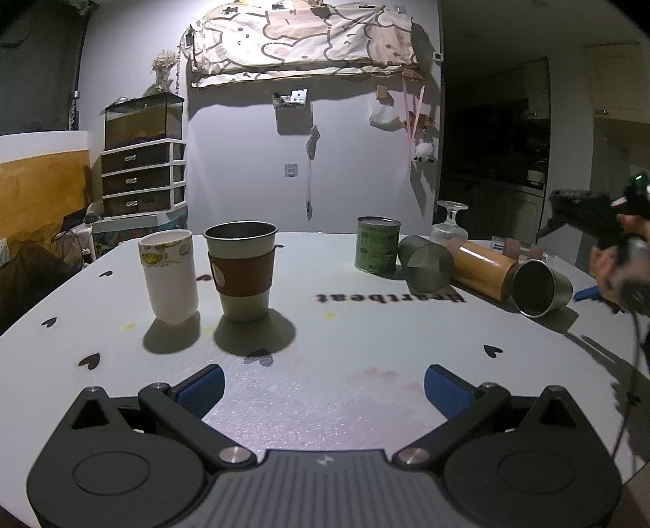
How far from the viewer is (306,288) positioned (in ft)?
1.399

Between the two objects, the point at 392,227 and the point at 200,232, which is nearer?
the point at 392,227

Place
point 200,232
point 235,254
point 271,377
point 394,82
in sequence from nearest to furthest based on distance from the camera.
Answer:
point 271,377 → point 235,254 → point 394,82 → point 200,232

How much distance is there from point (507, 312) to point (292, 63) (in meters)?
1.153

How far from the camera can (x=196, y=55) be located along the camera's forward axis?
33.40 inches

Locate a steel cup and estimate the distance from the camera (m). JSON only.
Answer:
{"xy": [540, 293], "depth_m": 0.354}

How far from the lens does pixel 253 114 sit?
104.7 centimetres

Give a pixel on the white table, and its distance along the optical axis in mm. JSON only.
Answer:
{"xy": [325, 398], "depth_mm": 236}

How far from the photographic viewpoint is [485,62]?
168.3 centimetres

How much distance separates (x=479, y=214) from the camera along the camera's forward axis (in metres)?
2.465

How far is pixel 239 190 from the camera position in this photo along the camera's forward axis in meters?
1.193

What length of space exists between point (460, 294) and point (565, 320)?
0.182 metres

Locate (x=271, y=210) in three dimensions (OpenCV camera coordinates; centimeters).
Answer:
(-22.5, -36.5, 124.2)

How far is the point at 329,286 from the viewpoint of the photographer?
43.3 cm

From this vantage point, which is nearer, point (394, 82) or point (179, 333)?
point (179, 333)

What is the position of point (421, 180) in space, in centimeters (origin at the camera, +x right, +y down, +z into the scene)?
(42.4, -51.1, 121.8)

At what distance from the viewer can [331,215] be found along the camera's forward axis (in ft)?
4.157

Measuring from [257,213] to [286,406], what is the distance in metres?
1.136

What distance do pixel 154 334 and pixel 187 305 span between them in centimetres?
5.2
